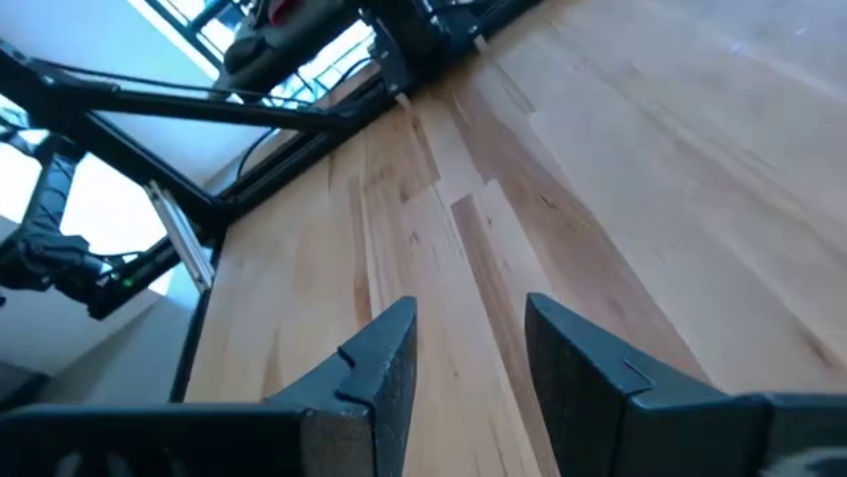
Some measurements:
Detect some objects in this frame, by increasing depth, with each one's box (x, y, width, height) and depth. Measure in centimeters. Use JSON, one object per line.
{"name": "black metal frame", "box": [168, 233, 57, 170], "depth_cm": 43.2}
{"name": "black metal frame", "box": [0, 0, 541, 319], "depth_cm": 45.0}
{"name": "window", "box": [0, 131, 172, 163], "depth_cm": 68.5}

